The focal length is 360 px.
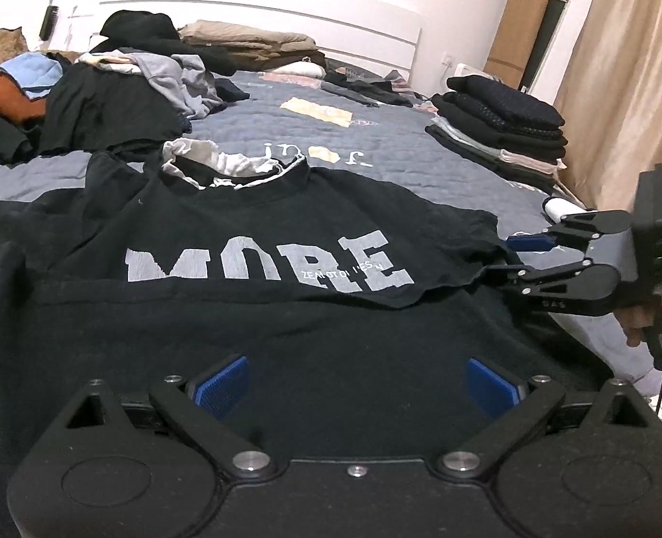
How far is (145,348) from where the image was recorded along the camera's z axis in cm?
19.7

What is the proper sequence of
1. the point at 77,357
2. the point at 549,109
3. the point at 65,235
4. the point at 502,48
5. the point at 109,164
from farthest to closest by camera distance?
1. the point at 502,48
2. the point at 549,109
3. the point at 109,164
4. the point at 65,235
5. the point at 77,357

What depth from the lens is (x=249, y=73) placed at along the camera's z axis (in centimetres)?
123.6

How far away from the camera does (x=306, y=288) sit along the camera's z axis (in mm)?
263

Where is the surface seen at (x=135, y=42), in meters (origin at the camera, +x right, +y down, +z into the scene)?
(-0.422, -0.475, 0.564)

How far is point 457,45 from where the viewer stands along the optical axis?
1802mm

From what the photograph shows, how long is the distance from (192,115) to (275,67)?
928 mm

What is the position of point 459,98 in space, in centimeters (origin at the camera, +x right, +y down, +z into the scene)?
(35.3, -48.2, 88.1)

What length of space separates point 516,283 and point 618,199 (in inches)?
58.40

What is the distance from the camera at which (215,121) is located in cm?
65.4

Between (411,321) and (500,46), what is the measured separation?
7.335 feet

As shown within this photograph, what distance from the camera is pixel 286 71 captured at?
1.369 meters

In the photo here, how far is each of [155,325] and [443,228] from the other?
0.346m

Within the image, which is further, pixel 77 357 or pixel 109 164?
pixel 109 164

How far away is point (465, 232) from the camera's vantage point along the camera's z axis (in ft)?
1.410

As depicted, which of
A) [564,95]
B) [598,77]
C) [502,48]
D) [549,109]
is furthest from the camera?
[502,48]

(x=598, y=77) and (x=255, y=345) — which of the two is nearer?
(x=255, y=345)

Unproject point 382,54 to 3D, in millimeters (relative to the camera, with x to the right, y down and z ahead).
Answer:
(262, -1188, 1720)

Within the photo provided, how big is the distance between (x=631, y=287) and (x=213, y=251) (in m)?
0.347

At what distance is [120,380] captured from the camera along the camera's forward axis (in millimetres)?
176

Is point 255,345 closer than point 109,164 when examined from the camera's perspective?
Yes

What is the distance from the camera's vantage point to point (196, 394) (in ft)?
0.312

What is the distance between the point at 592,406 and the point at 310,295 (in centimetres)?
20.6
